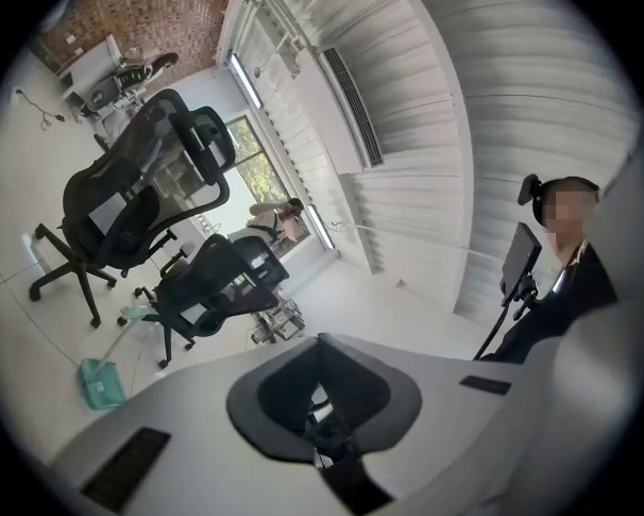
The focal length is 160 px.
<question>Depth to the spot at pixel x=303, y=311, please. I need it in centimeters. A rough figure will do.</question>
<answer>523 cm</answer>
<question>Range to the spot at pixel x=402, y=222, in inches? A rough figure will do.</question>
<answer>124 in</answer>
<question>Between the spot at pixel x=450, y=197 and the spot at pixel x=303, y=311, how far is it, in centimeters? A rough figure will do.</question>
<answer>494 cm</answer>
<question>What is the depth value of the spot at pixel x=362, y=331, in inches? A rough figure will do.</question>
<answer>157 in</answer>
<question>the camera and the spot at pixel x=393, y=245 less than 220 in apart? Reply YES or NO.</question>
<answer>YES</answer>
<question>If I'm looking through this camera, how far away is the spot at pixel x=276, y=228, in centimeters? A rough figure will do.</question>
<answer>206 cm</answer>
